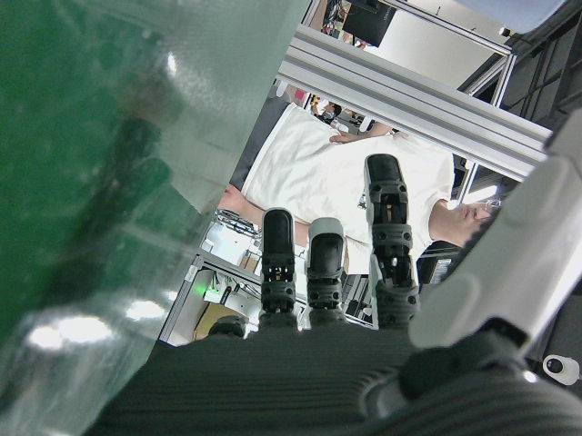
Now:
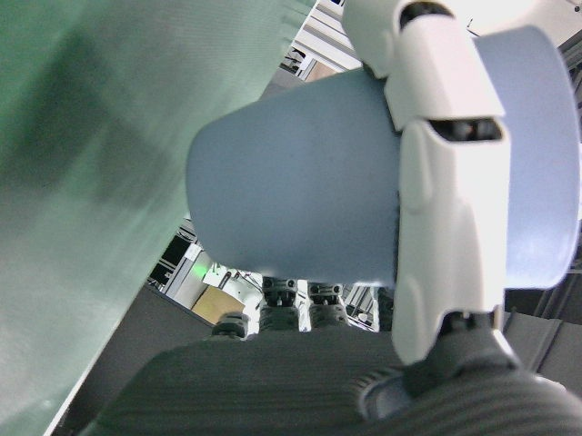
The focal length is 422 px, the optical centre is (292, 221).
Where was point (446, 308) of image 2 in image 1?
moved
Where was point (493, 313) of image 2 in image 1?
on the gripper
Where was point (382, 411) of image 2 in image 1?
on the gripper
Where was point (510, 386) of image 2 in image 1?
on the gripper
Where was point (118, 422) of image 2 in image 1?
on the gripper
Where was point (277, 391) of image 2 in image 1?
on the gripper
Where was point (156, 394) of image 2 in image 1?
on the gripper
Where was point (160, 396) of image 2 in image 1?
on the gripper
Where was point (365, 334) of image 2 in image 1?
on the gripper
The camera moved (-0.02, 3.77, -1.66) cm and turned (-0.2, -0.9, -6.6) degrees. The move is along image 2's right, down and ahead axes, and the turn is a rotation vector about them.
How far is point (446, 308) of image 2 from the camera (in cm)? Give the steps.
Same point in image 1: it moved, so can't triangulate
Depth by eye ≈ 7.3 cm
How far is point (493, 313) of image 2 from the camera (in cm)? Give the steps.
Same point in image 1: it moves with the camera, so can't triangulate
Depth by eye ≈ 7.5 cm
